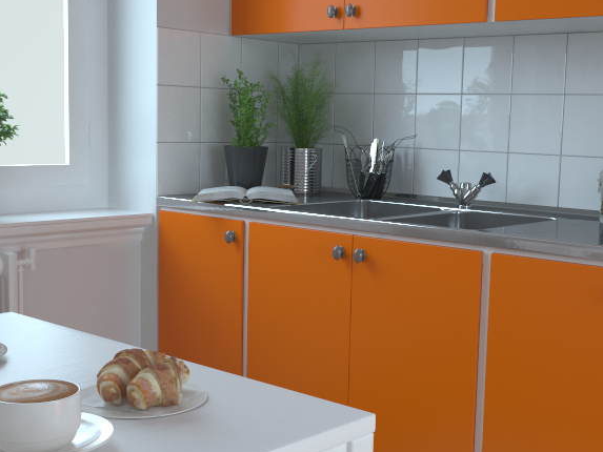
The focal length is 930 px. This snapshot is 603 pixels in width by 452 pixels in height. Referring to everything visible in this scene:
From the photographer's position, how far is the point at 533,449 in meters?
2.21

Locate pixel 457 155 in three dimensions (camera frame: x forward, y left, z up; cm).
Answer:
(310, -52, 24)

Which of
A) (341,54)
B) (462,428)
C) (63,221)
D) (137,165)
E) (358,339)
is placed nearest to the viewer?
(462,428)

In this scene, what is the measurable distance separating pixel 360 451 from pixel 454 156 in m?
2.10

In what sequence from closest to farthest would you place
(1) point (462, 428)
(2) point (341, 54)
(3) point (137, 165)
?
(1) point (462, 428) < (3) point (137, 165) < (2) point (341, 54)

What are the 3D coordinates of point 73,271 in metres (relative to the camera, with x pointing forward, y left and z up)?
(3.02, 0.72, -0.15)

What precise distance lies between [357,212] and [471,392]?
0.98 meters

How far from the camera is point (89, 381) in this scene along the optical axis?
126cm

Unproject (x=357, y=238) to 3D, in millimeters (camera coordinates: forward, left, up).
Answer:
(2546, -153, -33)

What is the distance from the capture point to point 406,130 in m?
3.23

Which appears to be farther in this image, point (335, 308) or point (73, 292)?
point (73, 292)

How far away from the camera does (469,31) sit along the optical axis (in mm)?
2849

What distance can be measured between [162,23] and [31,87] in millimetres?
467

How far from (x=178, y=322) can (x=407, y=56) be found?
1194 mm

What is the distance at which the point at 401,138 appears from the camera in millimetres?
3252

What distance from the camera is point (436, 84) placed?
3138 mm

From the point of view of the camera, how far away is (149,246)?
10.4ft

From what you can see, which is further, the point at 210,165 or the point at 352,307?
the point at 210,165

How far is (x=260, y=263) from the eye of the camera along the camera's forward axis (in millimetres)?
2813

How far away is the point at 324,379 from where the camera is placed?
267 cm

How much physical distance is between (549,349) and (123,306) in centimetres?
156

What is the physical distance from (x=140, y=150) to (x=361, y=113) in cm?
80

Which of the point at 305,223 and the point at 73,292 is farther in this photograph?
the point at 73,292
